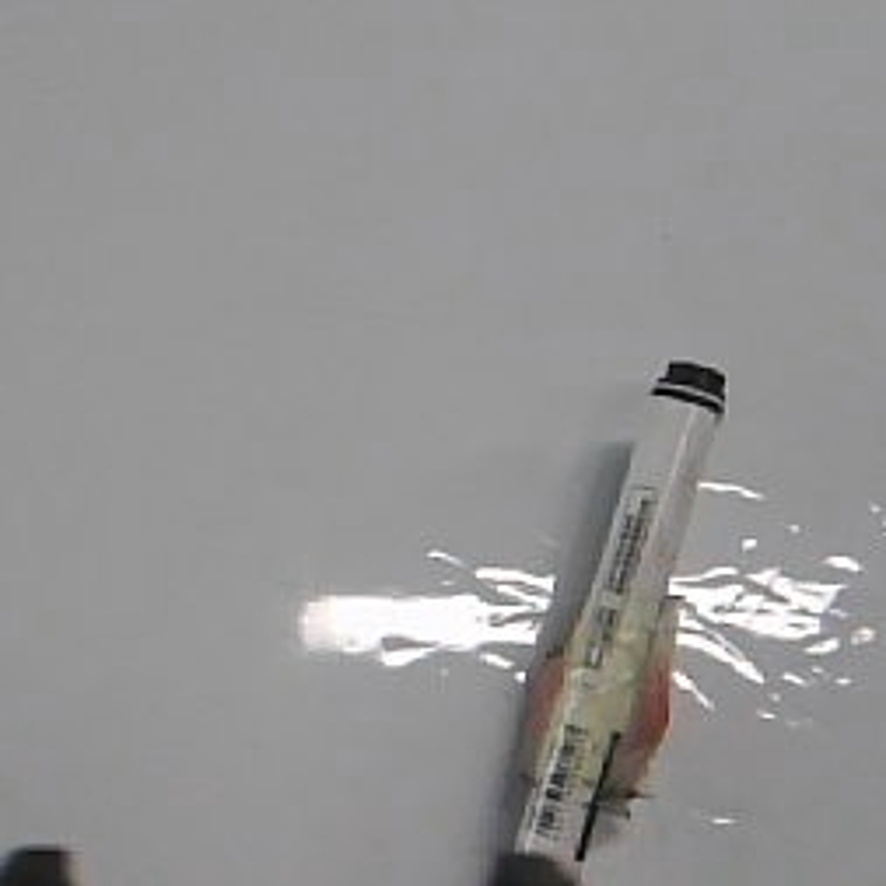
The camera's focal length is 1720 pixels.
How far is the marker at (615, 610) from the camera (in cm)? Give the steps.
Real size ≈ 1.9 cm
Opposite edges: (586, 601), (670, 627)
Size in the image = √((670 − 586)² + (627 − 601)²) = 88 px
Distance from the camera = focal length × real size ÷ size in the image = 1720 × 1.9 ÷ 88 = 37.1 cm
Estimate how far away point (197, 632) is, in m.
0.380
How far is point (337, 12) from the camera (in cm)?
39.7
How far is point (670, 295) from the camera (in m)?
0.394
